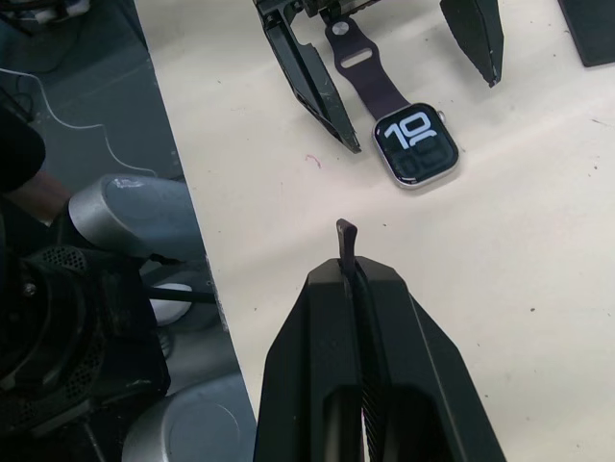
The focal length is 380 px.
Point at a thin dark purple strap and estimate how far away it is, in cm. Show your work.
Location: (368, 77)
Edges: (346, 77), (379, 58)
Span in the image = √((379 − 346)² + (77 − 58)²) = 38 px
True span ≈ 2.2 cm
Depth = focal length × true span ÷ span in the image = 380 × 2.2 ÷ 38 = 22.0 cm
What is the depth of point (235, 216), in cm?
20.4
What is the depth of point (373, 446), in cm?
6.8
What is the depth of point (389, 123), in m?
0.187
